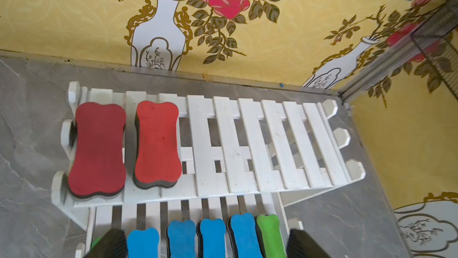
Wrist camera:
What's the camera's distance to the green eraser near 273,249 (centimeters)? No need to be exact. 32
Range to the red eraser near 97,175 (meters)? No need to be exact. 0.17
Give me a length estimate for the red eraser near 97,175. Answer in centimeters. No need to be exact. 7
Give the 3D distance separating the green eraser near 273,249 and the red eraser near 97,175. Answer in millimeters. 272
